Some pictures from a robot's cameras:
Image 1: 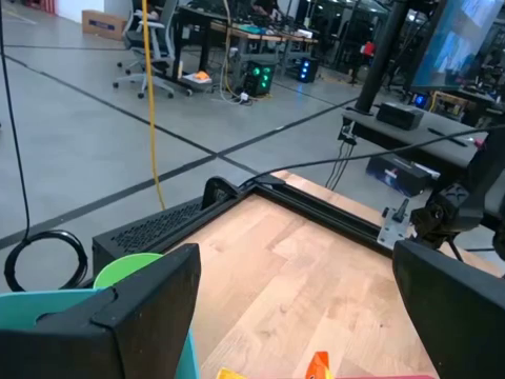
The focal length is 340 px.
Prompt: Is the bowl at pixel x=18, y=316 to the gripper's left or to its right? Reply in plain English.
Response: To grasp the bowl at pixel x=18, y=316, the jaws have to slide left.

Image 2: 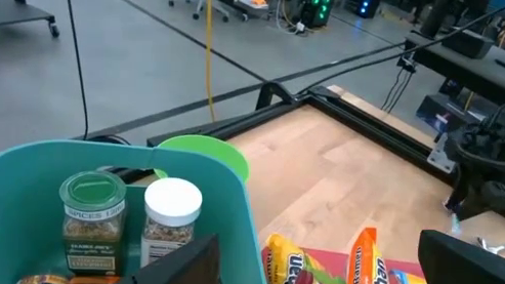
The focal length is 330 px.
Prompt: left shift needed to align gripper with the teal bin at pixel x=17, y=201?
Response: Yes.

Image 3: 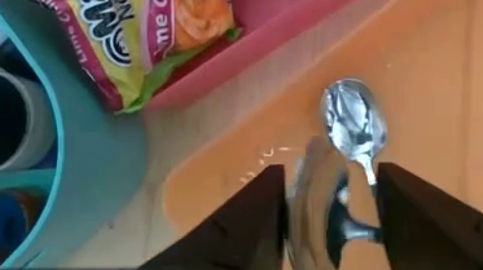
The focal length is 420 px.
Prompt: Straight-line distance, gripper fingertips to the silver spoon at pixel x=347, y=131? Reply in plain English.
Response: The distance from the fingertips to the silver spoon at pixel x=347, y=131 is 0.132 metres.

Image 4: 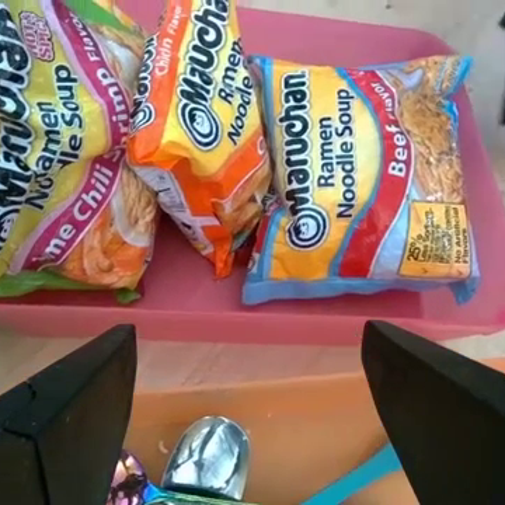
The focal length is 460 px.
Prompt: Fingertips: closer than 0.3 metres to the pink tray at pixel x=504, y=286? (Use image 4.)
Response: Yes.

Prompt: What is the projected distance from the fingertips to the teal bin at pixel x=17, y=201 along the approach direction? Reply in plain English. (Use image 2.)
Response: The remaining forward travel before the fingers are even with the teal bin at pixel x=17, y=201 is 0.140 metres.

